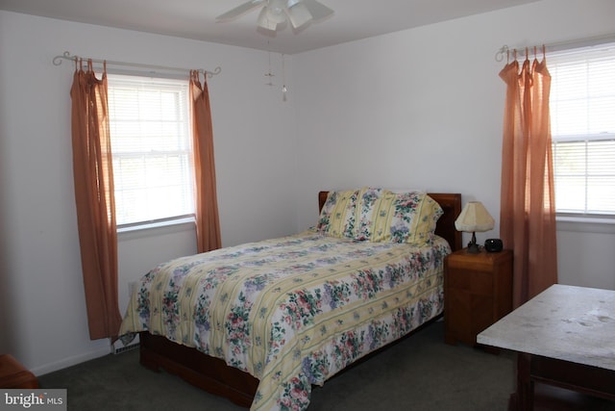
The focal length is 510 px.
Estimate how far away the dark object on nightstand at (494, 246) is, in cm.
346.7
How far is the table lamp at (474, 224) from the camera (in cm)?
348.2
